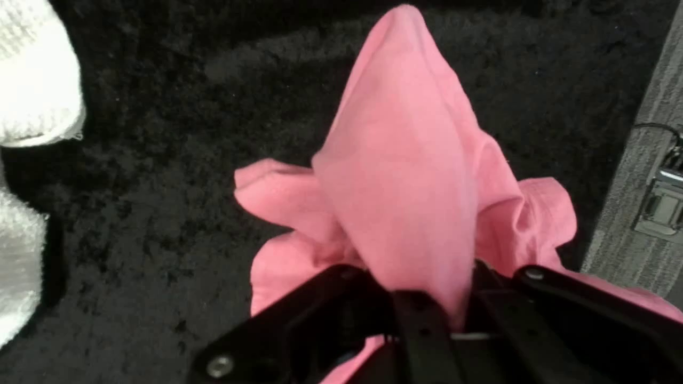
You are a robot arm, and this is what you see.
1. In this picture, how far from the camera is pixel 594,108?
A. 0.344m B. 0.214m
B.
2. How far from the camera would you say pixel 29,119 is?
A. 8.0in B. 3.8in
A.
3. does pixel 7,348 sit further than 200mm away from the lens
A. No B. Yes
B.
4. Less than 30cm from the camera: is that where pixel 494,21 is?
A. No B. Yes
B.
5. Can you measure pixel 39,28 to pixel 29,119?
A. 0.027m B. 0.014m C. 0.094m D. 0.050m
D.
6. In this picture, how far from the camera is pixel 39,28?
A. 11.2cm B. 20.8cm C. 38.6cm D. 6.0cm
B.
